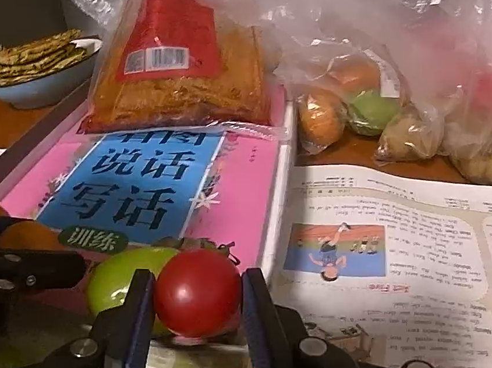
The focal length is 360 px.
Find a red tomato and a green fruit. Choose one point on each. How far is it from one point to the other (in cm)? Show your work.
Red tomato: at (198, 290), depth ≈ 10.4 cm
Green fruit: at (108, 285), depth ≈ 14.4 cm
Gap across the image ≈ 4.0 cm
Depth gap = 14.4 - 10.4 = 4.0 cm
Total distance = sqrt(gap across the image^2 + depth gap^2) = sqrt(4.0^2 + 4.0^2) = 5.7 cm
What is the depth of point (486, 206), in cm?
21.0
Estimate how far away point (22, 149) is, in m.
0.289
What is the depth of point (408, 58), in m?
0.220
